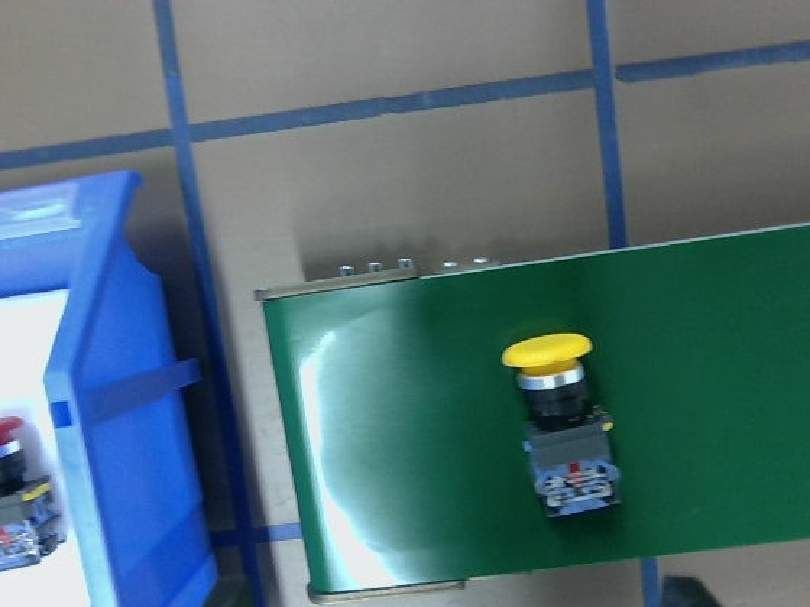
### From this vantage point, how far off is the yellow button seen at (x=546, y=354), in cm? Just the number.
30.1

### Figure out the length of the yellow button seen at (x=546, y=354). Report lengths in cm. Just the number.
4.1

